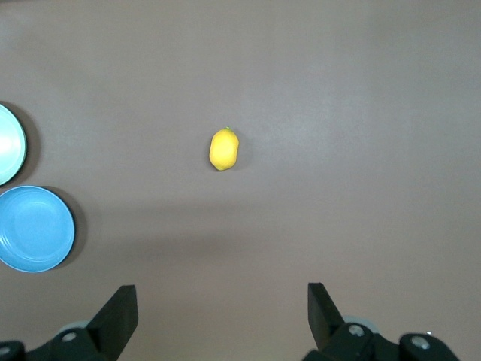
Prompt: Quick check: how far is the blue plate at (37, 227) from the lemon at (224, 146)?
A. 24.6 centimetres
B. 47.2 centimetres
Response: B. 47.2 centimetres

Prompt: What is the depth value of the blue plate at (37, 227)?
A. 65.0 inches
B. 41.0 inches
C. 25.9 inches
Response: C. 25.9 inches

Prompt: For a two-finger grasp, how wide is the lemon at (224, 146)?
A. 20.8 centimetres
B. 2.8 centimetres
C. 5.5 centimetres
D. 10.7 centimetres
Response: C. 5.5 centimetres

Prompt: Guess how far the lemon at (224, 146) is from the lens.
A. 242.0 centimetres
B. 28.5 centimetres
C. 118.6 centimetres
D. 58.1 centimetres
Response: D. 58.1 centimetres

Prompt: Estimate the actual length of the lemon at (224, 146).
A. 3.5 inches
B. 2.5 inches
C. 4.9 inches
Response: A. 3.5 inches

